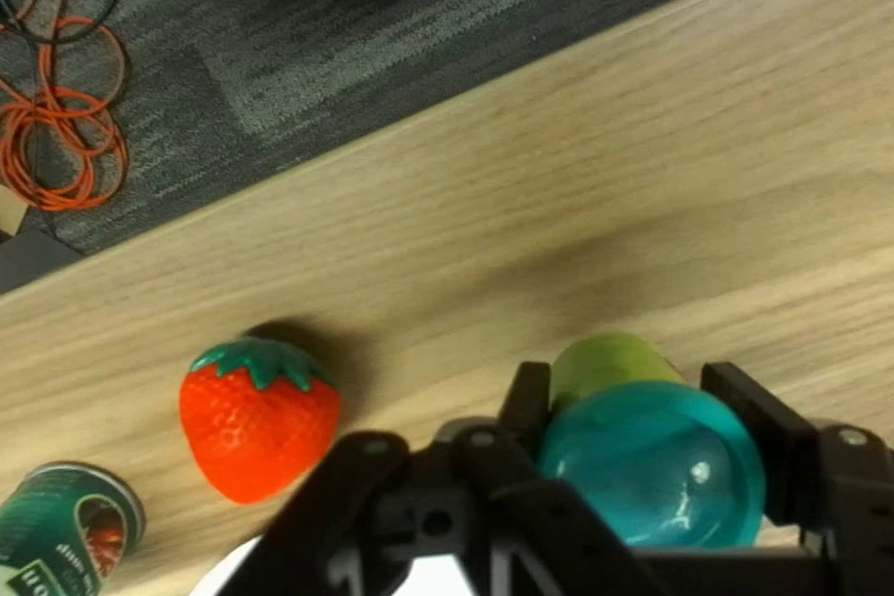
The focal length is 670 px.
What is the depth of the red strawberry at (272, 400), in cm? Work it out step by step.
Actual span ≈ 4.2 cm
Edge pixels: (194, 456), (318, 368)
Apparent span = √((318 - 194)² + (456 - 368)²) = 152 px
Depth = focal length · actual span / apparent span = 670 · 4.2 / 152 = 18.5 cm
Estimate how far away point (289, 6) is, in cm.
115.9
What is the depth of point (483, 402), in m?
0.230
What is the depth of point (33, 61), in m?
1.190
